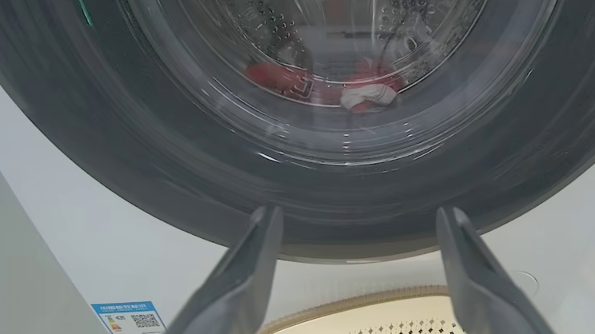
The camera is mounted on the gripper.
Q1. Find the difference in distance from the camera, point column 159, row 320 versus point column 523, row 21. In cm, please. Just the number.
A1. 18.8

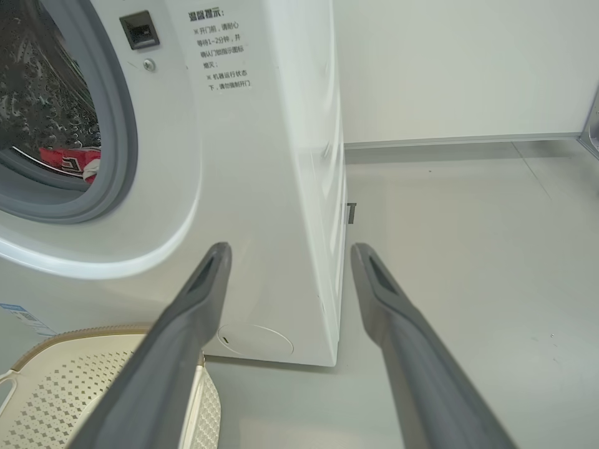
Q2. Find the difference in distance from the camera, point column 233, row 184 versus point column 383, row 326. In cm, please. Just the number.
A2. 15.8

